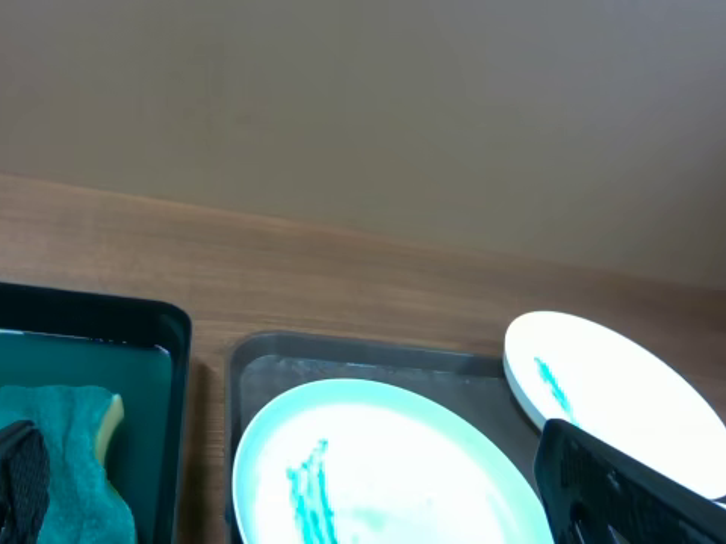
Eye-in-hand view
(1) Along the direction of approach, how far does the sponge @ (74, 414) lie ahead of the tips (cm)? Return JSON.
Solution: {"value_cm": 12.8}
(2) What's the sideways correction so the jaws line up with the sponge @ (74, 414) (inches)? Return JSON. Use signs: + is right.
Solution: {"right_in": -4.5}
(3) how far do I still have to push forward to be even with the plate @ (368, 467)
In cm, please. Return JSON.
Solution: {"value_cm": 15.3}
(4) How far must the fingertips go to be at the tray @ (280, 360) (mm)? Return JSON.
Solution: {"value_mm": 293}
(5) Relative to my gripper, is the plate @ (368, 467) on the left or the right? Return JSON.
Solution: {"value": "right"}
